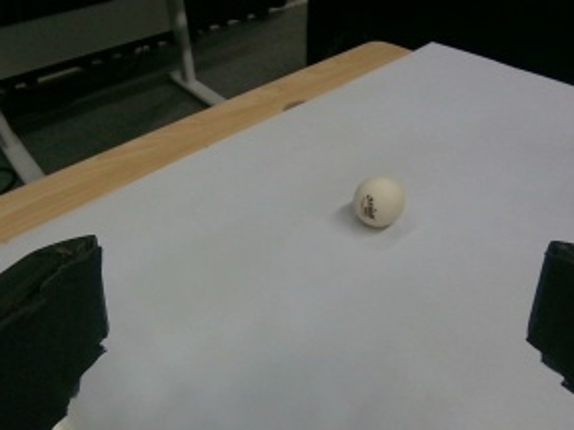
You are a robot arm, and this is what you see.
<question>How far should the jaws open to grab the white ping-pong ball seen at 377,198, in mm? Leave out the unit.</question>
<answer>38</answer>
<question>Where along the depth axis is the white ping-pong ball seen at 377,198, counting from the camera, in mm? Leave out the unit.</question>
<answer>328</answer>
